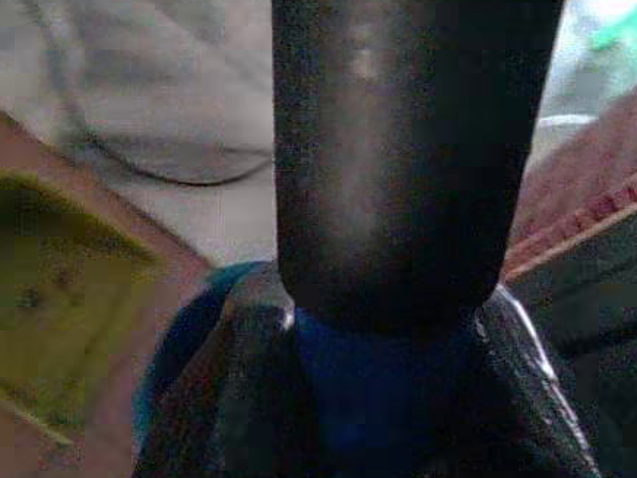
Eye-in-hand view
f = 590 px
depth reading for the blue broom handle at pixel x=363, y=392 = 0.066 m
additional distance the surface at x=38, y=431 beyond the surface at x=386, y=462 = 0.659 m
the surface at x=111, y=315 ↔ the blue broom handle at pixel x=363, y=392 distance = 0.805 m
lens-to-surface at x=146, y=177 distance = 0.895 m
